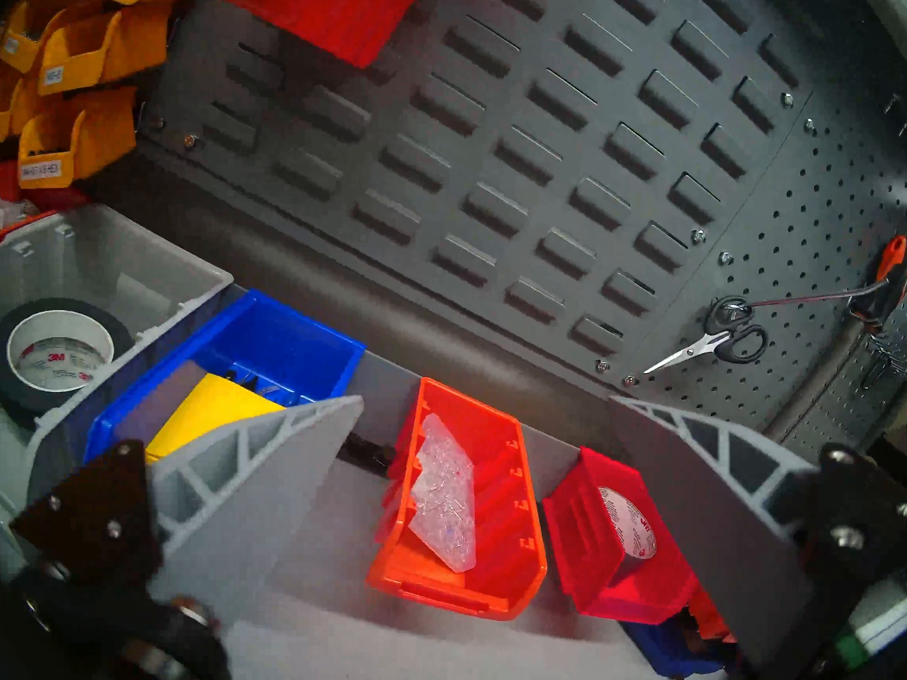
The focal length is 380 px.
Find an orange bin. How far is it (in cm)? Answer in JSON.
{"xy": [502, 515], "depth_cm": 29.5}
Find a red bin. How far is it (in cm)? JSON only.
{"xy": [619, 550], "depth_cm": 27.8}
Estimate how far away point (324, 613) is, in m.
0.26
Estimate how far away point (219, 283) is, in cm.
29.0
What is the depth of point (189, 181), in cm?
30.2
